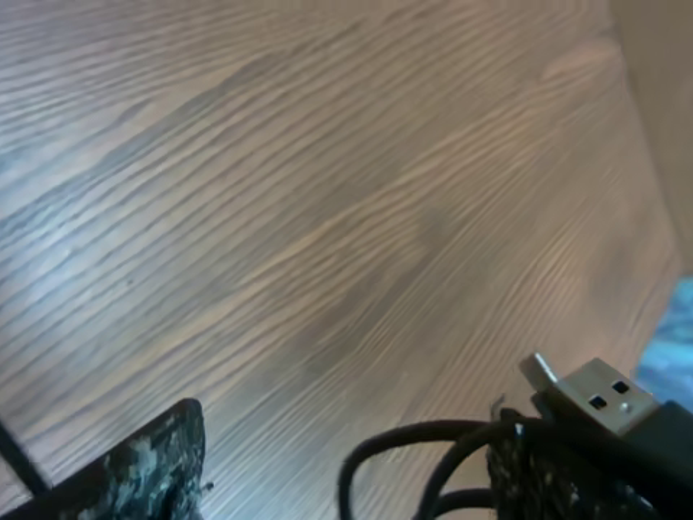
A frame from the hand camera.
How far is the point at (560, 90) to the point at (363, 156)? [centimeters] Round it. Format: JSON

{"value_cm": 34}

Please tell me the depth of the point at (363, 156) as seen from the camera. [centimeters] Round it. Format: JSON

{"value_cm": 37}

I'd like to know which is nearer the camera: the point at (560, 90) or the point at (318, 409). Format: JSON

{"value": "point at (318, 409)"}

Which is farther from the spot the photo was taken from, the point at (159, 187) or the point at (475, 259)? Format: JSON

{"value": "point at (475, 259)"}

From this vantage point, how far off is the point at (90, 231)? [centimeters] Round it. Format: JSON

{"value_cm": 25}

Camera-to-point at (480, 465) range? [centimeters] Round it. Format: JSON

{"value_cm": 43}

